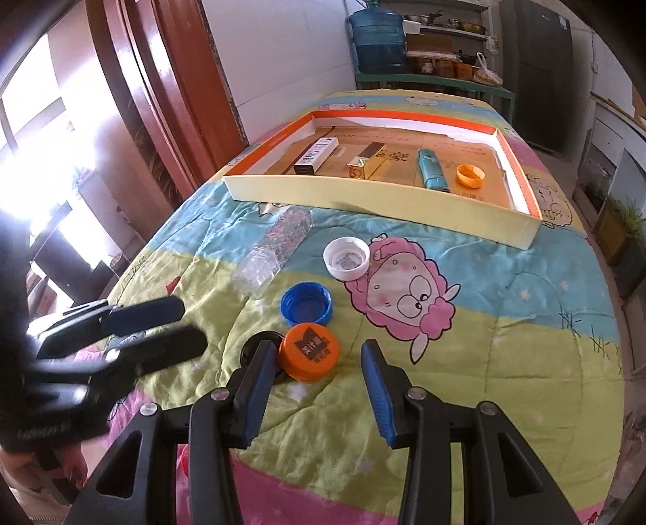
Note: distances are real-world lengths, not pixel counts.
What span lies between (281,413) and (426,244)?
0.478ft

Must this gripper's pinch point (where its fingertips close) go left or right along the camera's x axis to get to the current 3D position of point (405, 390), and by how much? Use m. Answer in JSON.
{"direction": "right", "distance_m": 0.030}

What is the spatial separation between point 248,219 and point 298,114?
409 mm

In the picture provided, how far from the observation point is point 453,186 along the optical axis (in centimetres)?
20.6

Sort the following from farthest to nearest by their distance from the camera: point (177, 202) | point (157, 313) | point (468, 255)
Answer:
point (177, 202)
point (468, 255)
point (157, 313)

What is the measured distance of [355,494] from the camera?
0.09 metres

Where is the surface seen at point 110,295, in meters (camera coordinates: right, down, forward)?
(-0.239, 0.015, 0.207)

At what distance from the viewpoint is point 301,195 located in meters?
0.21

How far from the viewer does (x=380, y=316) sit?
0.470 feet

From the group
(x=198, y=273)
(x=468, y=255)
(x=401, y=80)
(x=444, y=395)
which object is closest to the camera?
(x=444, y=395)

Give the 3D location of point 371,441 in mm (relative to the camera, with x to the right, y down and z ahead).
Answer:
(25, 78, 101)

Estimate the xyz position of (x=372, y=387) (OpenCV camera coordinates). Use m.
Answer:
(0.021, 0.044, 0.096)

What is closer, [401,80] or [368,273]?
[368,273]

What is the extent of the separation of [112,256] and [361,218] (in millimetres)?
1598

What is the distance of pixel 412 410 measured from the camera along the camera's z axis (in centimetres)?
7.1

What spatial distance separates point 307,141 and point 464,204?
0.873 feet

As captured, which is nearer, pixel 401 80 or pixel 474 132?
pixel 474 132

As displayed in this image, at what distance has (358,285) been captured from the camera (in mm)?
160

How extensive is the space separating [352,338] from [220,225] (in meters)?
0.18

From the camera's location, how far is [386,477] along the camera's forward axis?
8.8cm

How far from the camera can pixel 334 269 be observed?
158mm

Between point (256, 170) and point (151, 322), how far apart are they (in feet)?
0.71

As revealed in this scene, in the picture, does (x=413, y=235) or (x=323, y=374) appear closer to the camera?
(x=323, y=374)

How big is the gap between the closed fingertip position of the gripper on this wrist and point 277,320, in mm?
39

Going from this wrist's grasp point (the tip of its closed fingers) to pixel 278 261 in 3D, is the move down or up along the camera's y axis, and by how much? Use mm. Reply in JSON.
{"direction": "up", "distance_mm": 52}

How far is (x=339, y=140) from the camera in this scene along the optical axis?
1.004ft

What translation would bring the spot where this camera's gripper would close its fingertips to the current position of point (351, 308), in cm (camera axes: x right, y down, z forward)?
(1.8, -2.1, 2.1)
